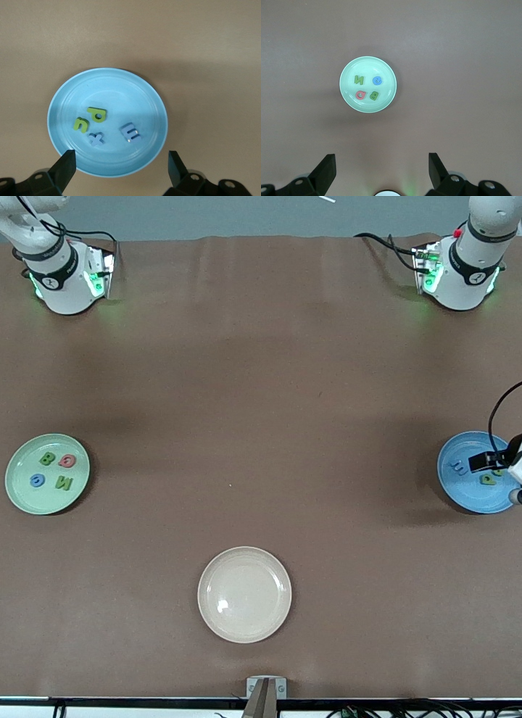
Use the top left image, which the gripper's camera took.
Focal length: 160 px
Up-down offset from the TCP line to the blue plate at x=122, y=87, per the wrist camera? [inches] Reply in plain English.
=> About 2.9 inches up.
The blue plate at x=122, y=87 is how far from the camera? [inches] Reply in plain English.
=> Maybe 10.5 inches.
